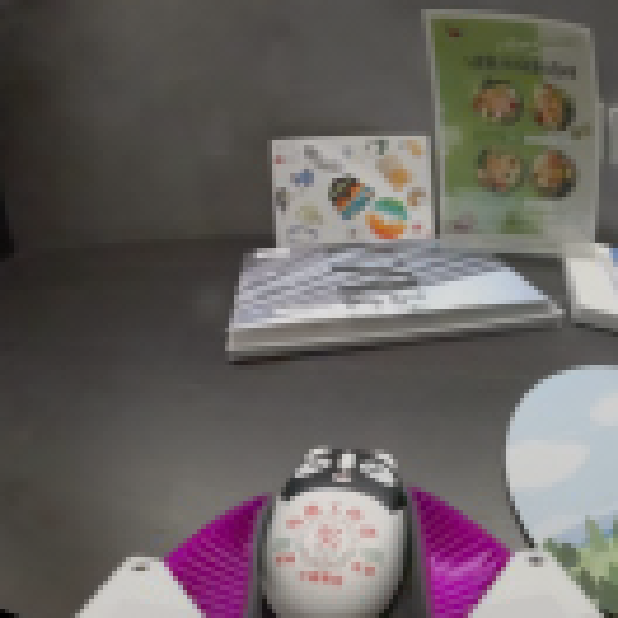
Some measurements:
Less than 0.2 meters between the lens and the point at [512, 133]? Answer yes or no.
No
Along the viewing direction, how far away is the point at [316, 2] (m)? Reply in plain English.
0.458 meters, roughly.
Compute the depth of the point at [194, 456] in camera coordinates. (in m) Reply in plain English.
Roughly 0.238 meters from the viewpoint.
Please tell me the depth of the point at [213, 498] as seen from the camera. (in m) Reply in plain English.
Roughly 0.206 meters.
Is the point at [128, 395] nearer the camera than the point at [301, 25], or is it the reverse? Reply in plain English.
Going with the point at [128, 395].
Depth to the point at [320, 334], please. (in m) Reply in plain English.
Roughly 0.336 meters.
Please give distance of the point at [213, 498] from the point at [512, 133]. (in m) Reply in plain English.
~0.484 meters
